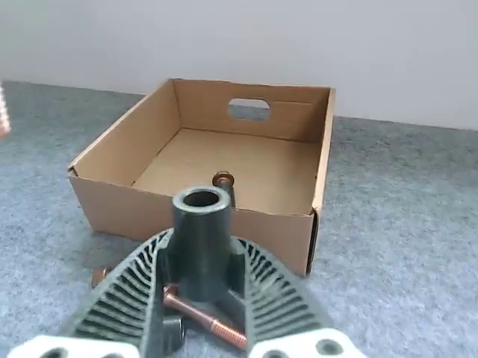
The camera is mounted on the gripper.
What's the span of the black sleeve at (199, 239) along its longest direction?
[a] 4 centimeters [b] 2 centimeters
Answer:
[a]
What would you say the width of the black sleeve at (199, 239) is (centimetres)? A rough figure will do.
Answer:
2 centimeters
How much distance separates the camera from the cardboard box at (153, 210)?
[a] 42 centimeters [b] 24 centimeters
Answer:
[b]
Camera distance of the bench at (396, 247)?
[a] 26 centimeters [b] 93 centimeters [c] 40 centimeters [d] 61 centimeters
Answer:
[a]
